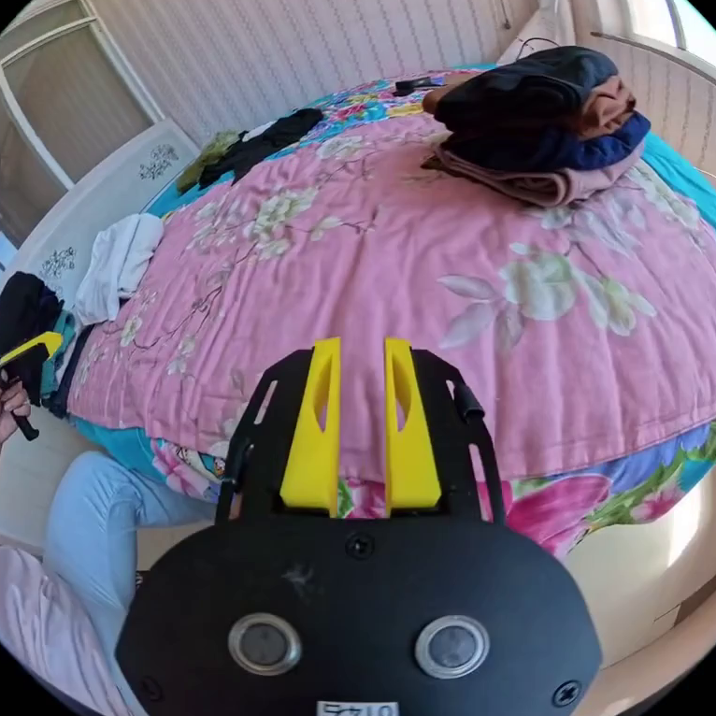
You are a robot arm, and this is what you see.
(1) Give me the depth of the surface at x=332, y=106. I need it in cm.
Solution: Approximately 95.8 centimeters
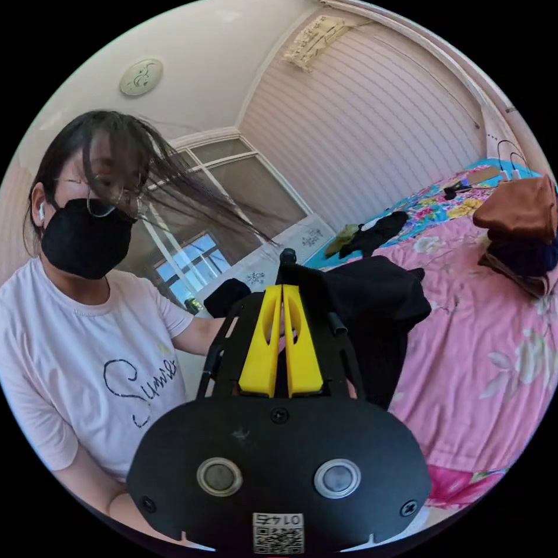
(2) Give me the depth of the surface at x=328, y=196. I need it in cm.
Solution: Approximately 217.3 centimeters
